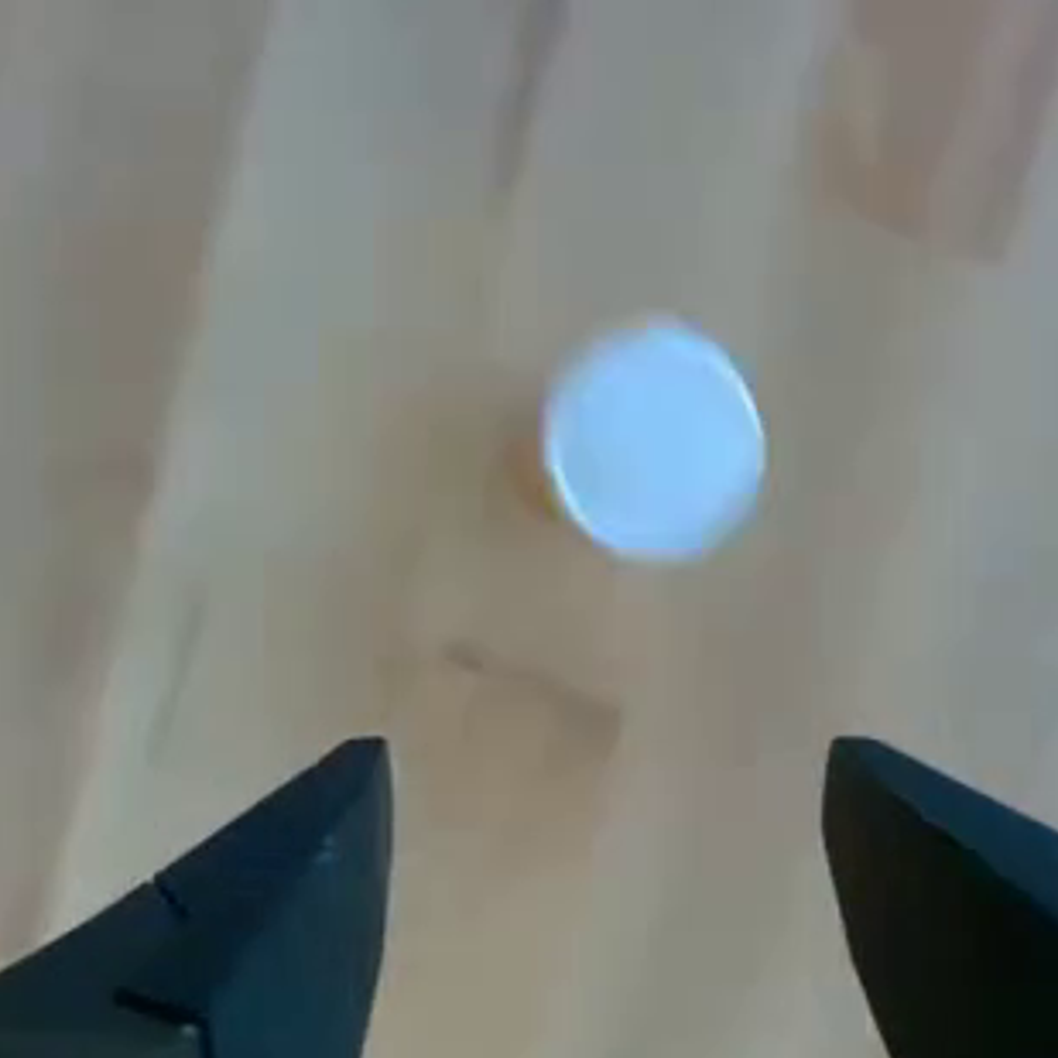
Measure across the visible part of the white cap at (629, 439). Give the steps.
Actual size ≈ 2.5 cm
Edges: (546, 439), (761, 439)
Size in the image = 761 − 546 = 215 px
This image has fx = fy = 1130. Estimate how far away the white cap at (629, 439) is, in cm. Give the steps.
Depth = focal length × actual size ÷ size in the image = 1130 × 2.5 ÷ 215 = 13.1 cm
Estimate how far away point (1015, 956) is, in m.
0.074
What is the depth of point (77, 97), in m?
0.177
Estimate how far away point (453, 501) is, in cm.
18.8
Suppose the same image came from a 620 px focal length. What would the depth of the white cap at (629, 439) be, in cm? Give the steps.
Depth = focal length × actual size ÷ size in the image = 620 × 2.5 ÷ 215 = 7.2 cm
